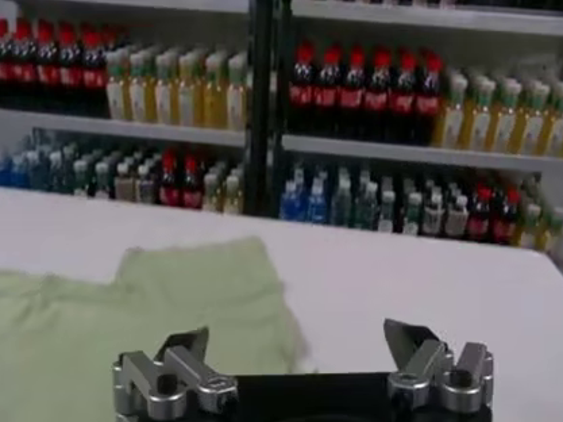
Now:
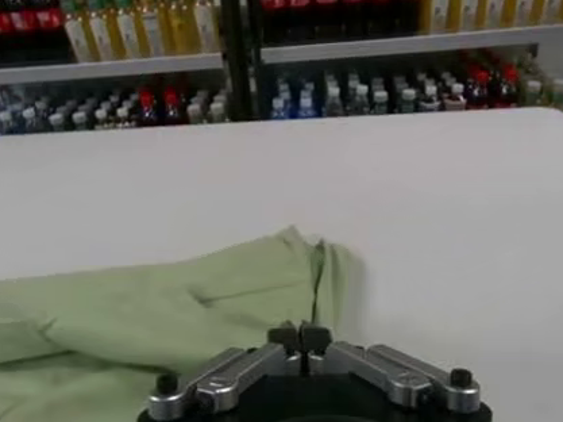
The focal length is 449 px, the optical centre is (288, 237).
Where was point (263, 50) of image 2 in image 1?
[285, 137]
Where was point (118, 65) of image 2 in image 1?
[147, 128]
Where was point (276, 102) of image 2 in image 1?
[289, 184]
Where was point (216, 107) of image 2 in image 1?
[232, 180]
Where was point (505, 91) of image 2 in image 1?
[506, 210]
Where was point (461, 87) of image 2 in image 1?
[465, 199]
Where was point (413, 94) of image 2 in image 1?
[420, 198]
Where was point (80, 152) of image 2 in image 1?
[95, 222]
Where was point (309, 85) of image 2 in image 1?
[323, 174]
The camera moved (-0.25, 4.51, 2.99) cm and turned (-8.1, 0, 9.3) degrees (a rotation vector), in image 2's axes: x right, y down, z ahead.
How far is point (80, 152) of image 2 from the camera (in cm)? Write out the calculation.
Same point in image 1: (95, 222)
Lens distortion: small
With the camera's turn undone = (95, 222) rotated by (8.1, 0, -9.3) degrees = (88, 190)
Shift in y = 190 - 152 = 38 px
Pixels from centre = 190 - 237 = -47 px
Depth = (focal length * move down - pixels from centre * move ahead) / shift = (449 * 4.51 - (-47) * 2.99) / 38 = (2024.99 - (-140.53)) / 38 = 2165.52 / 38 = 57.0 cm
